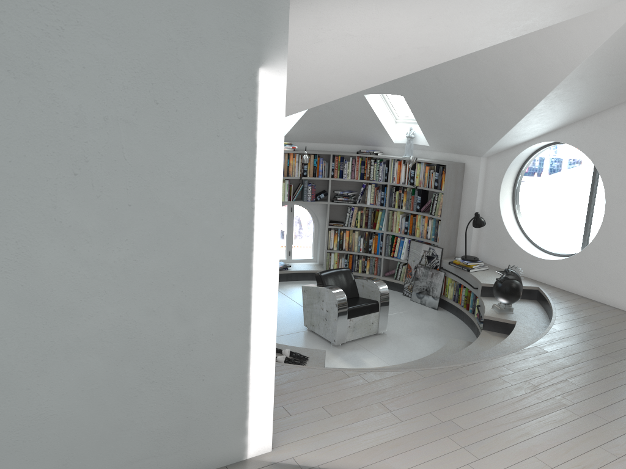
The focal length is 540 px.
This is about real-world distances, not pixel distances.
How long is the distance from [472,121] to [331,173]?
249 centimetres

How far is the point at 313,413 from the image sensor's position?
3663 mm

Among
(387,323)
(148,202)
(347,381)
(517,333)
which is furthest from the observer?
(387,323)

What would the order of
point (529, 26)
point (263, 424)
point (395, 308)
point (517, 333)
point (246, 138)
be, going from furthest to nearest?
point (395, 308), point (517, 333), point (529, 26), point (263, 424), point (246, 138)

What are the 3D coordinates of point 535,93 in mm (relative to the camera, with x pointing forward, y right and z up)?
(5234, 2146, 1210)

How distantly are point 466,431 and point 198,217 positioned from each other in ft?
7.44

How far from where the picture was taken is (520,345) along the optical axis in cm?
534

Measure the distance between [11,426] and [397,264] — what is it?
6770 mm

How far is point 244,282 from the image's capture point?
2.91m

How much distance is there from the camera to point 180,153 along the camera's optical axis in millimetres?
2594

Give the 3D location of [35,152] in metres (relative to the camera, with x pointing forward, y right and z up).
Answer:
(2.27, -1.16, 0.27)

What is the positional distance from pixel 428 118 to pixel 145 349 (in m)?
5.44

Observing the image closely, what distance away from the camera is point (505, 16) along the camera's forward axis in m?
3.42

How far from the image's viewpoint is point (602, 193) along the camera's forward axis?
3872cm

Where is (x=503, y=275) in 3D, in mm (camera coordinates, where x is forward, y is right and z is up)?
(6153, 2162, -653)

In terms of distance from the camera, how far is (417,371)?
14.2 feet

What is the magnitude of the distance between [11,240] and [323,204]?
6657 mm

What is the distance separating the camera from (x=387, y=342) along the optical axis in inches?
256

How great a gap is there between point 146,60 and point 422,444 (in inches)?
107

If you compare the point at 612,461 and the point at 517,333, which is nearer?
the point at 612,461

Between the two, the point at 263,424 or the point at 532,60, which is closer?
the point at 263,424

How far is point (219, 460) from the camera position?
306 cm

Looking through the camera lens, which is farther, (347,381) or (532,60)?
(532,60)
